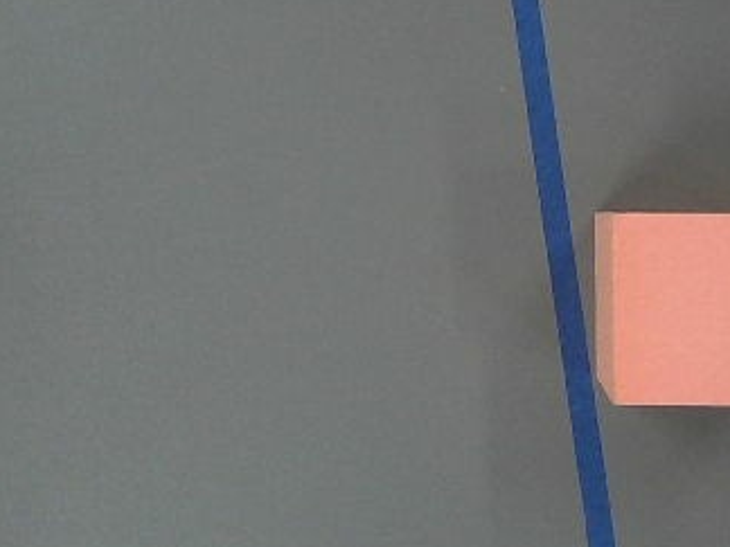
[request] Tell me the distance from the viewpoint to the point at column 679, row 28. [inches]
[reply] 14.7
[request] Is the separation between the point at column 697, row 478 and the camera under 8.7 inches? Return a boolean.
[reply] False
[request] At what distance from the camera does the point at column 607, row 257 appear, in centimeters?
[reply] 34.6
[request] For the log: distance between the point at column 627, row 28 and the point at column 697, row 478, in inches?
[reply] 6.7
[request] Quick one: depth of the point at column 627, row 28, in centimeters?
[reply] 37.6
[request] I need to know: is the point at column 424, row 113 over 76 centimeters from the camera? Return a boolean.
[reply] False
